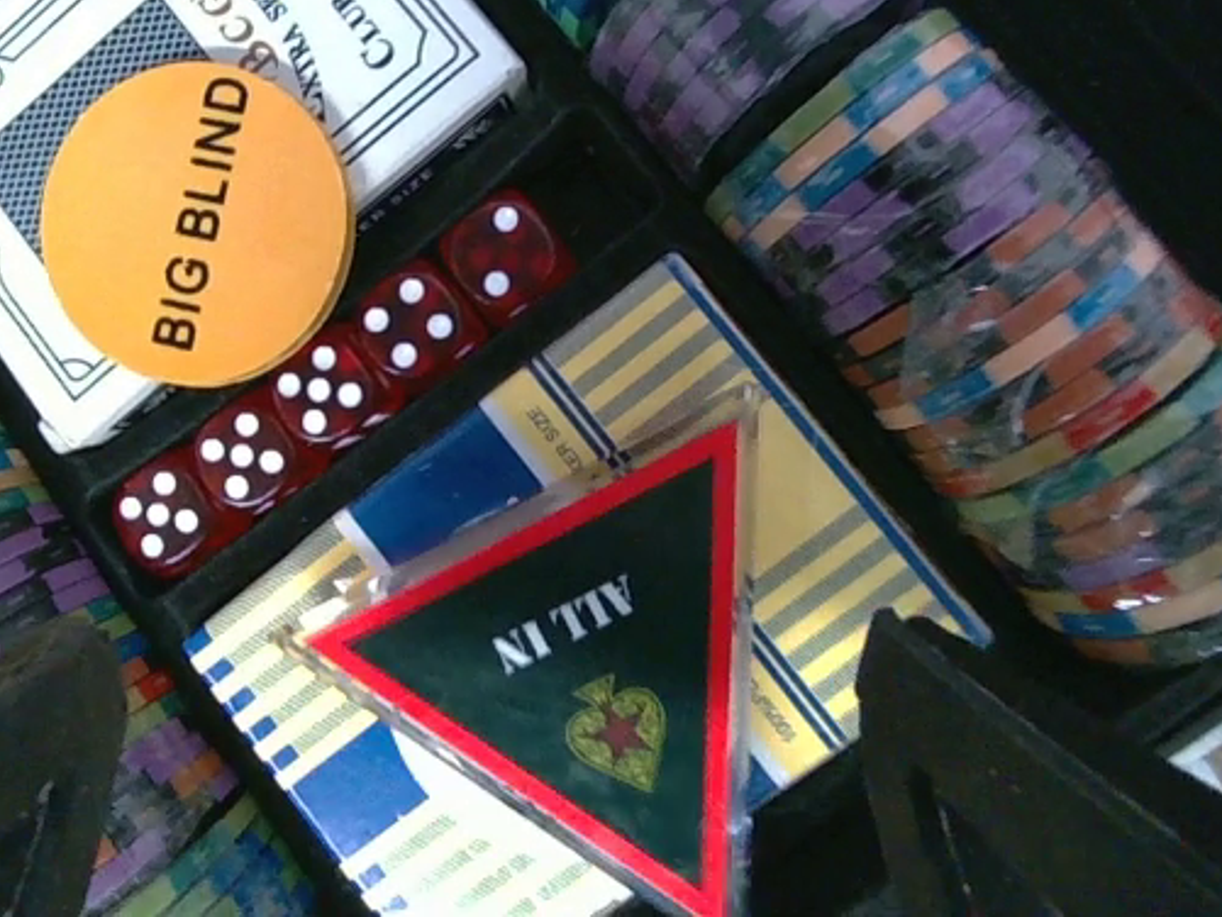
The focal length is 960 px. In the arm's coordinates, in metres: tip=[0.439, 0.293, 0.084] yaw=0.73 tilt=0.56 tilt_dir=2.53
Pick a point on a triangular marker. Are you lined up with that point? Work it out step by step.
Triangular marker: pixel (567, 659)
Where the gripper would land: (514, 629)
Error right in the picture ≈ 0.007 m
Error up in the picture ≈ -0.004 m
Picture right, in the arm's axes = (cos(yaw), sin(yaw)) = (cos(0.73), sin(0.73)) = (0.745, 0.667)
Picture up, in the arm's axes = (-sin(yaw), cos(yaw)) = (-0.667, 0.745)
Move = error right · picture right + error up · picture up = 0.007 · (0.745, 0.667) + (-0.004) · (-0.667, 0.745) = (0.008, 0.002) m
Target = tip + move = (0.439, 0.293) + (0.008, 0.002) = (0.447, 0.295) m
Distance to move = √(0.008² + 0.002²) = 0.008 m
Lined up (within 0.02 m)? 0.008 < 0.02, so yes
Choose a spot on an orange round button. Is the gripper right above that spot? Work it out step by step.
Orange round button: pixel (198, 210)
Where the gripper would land: (514, 629)
Error right in the picture ≈ -0.046 m
Error up in the picture ≈ 0.055 m
Picture right, in the arm's axes = (cos(yaw), sin(yaw)) = (cos(0.73), sin(0.73)) = (0.745, 0.667)
Picture up, in the arm's axes = (-sin(yaw), cos(yaw)) = (-0.667, 0.745)
Move = error right · picture right + error up · picture up = -0.046 · (0.745, 0.667) + 0.055 · (-0.667, 0.745) = (-0.071, 0.010) m
Target = tip + move = (0.439, 0.293) + (-0.071, 0.010) = (0.368, 0.303) m
Distance to move = √((-0.071)² + 0.010²) = 0.072 m
Lined up (within 0.02 m)? 0.072 ≥ 0.02, so no
